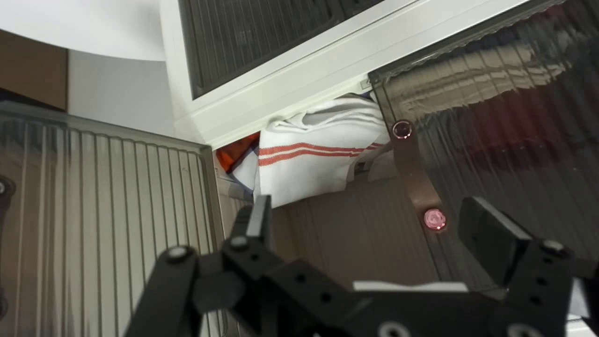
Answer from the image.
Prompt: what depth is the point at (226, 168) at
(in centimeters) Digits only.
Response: 44.1

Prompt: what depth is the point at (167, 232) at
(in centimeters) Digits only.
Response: 31.1

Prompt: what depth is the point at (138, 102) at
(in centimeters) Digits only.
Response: 87.5

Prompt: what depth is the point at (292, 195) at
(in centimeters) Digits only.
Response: 46.3

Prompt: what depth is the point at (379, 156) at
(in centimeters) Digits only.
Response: 49.5

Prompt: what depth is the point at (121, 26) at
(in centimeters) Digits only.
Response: 59.8

